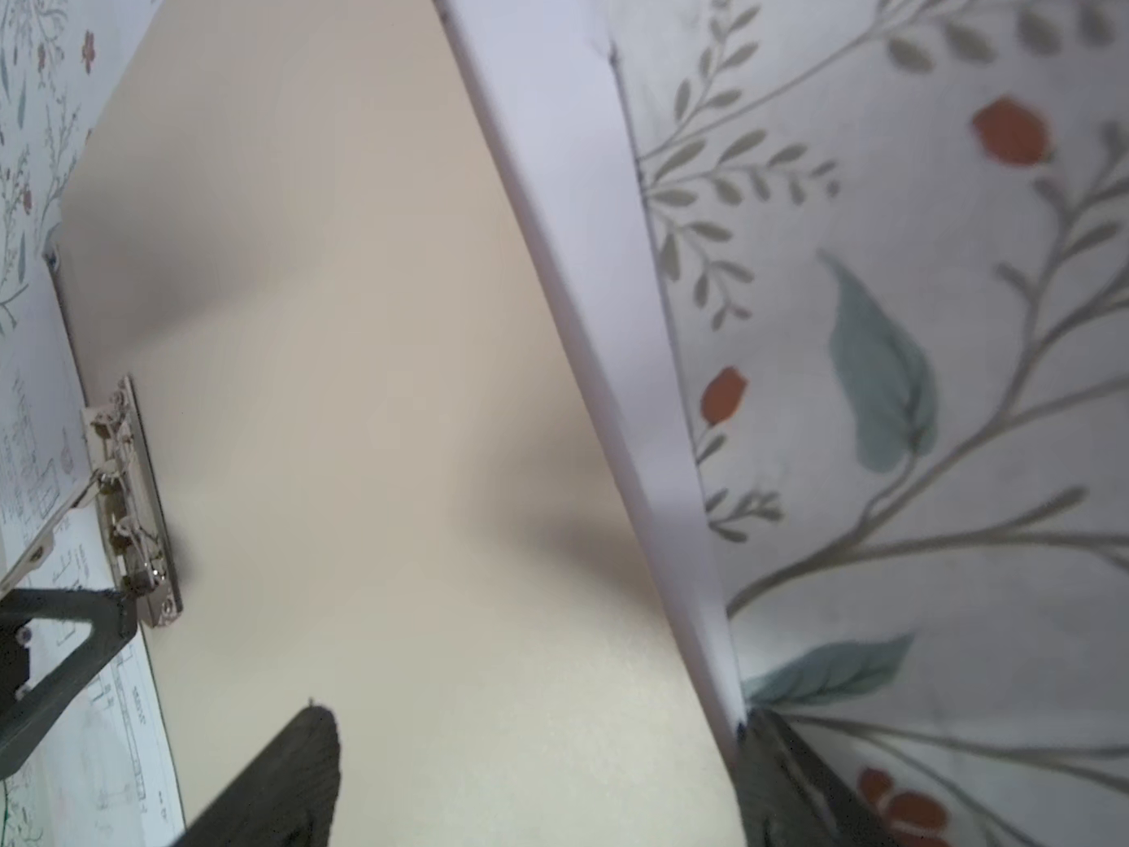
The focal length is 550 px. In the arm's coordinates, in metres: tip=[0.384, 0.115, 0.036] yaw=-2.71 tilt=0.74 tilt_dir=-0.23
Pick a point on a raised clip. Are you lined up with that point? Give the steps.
Raised clip: pixel (129, 504)
Going straight down, the gripper lands at: (598, 683)
Gap right in the image ≈ -0.221 m
Gap up in the image ≈ 0.016 m
Image right, in the arm's axes = (cos(yaw), sin(yaw)) = (cos(-2.71), sin(-2.71)) = (-0.908, -0.418)
Image up, in the arm's axes = (-sin(yaw), cos(yaw)) = (0.418, -0.908)
Move = gap right × image right + gap up × image up = -0.221 × (-0.908, -0.418) + 0.016 × (0.418, -0.908) = (0.207, 0.078) m
New position = tip + move = (0.384, 0.115) + (0.207, 0.078) = (0.591, 0.193) m
Length of the move = √(0.207² + 0.078²) = 0.221 m
Lined up (within 0.02 m)? 0.221 ≥ 0.02, so no
